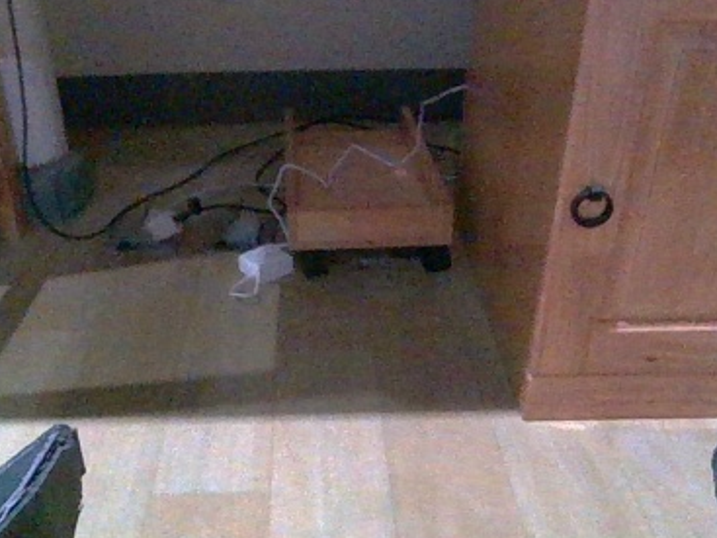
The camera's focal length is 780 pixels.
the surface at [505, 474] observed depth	34 in
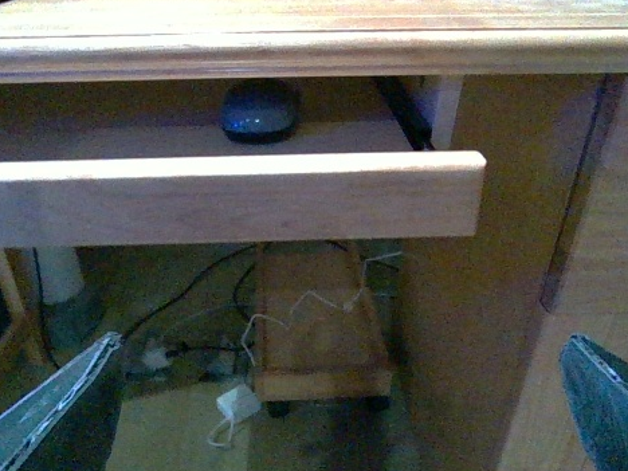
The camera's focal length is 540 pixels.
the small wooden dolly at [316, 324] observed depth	43 in
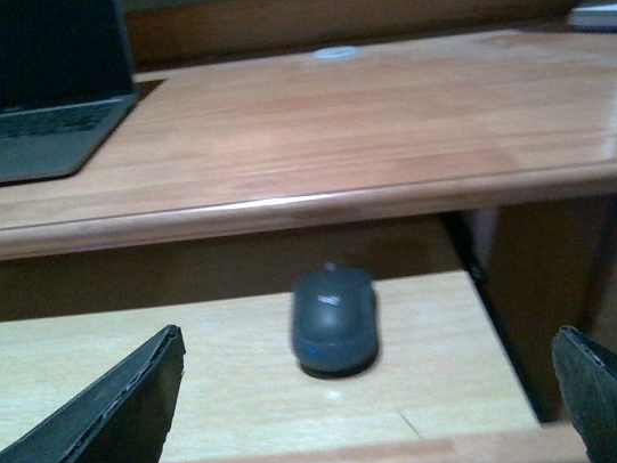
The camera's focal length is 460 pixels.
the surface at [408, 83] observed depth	19 in
